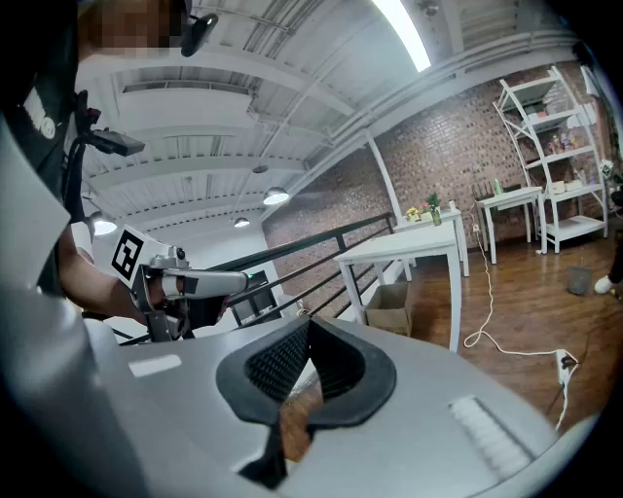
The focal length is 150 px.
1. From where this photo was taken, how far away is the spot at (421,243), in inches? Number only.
26.7
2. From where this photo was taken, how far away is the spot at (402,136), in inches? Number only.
74.7
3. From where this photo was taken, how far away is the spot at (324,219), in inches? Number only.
141.1
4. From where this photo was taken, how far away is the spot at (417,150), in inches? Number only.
71.7
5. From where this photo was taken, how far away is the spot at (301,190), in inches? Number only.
153.7
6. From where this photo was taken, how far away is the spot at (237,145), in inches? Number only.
85.6
